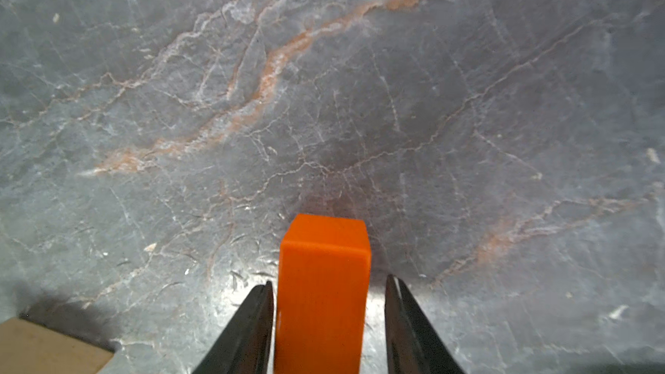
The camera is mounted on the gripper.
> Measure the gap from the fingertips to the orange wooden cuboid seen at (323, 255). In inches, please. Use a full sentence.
From the fingertips, the distance to the orange wooden cuboid seen at (323, 255) comes to 1.0 inches.
